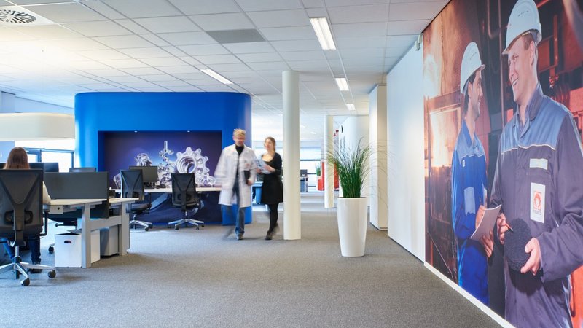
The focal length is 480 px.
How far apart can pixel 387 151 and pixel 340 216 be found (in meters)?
2.48

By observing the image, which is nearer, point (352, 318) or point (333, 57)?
point (352, 318)

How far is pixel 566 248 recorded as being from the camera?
2.35 m

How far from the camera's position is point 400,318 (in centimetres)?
326

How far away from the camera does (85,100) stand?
360 inches

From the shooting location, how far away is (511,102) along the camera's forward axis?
117 inches

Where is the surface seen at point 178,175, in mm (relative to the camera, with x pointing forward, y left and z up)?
(8352, 1970, -198)

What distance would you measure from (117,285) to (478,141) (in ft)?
10.8

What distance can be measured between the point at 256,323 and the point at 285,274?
1.54 meters

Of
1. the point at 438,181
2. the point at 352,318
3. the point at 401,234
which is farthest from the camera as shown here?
the point at 401,234

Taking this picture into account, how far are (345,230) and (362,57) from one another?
241 centimetres

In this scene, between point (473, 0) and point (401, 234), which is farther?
point (401, 234)

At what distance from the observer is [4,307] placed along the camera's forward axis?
3.61 meters

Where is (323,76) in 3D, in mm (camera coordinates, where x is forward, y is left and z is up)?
(7781, -529, 1432)

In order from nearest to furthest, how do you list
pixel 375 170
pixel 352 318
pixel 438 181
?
1. pixel 352 318
2. pixel 438 181
3. pixel 375 170

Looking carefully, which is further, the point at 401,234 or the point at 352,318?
the point at 401,234

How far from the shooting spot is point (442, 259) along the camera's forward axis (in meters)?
4.43

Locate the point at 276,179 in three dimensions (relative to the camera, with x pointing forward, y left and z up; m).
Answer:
(6.98, 0.22, -0.23)

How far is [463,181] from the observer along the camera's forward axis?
383 centimetres

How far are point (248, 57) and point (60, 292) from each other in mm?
3705

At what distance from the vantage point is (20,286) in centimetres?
431

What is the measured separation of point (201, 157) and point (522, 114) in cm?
737

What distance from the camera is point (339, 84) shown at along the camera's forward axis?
8602 mm
